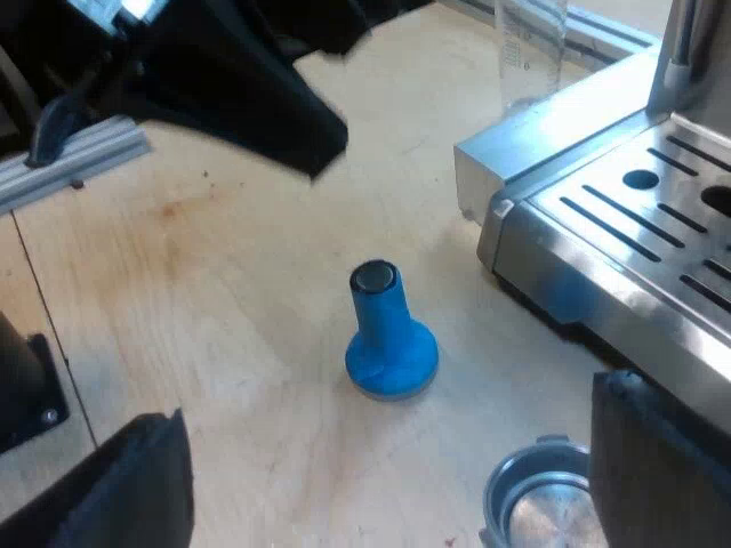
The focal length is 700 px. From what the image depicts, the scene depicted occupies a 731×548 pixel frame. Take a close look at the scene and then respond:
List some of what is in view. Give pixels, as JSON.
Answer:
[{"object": "measuring glass", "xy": [532, 45]}]

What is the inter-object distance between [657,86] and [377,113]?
0.23 metres

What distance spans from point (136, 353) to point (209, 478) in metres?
0.11

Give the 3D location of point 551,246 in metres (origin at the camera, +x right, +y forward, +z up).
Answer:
(0.089, 0.356, 0.021)

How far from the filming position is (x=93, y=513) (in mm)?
75

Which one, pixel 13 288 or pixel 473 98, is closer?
pixel 13 288

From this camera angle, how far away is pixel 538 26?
0.47 meters

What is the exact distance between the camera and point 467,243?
44.5 centimetres

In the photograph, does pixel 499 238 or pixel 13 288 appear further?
pixel 13 288

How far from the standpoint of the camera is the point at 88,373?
0.41 meters

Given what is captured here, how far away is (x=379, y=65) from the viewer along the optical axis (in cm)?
63.1

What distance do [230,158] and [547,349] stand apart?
1.015ft

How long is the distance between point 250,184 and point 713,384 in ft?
1.16

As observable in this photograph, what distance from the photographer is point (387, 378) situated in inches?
14.12

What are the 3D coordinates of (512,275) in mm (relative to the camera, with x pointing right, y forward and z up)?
(76, 387, 6)

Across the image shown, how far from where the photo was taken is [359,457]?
1.138 feet

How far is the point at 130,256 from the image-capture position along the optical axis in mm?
488

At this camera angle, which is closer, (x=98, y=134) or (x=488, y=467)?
(x=488, y=467)
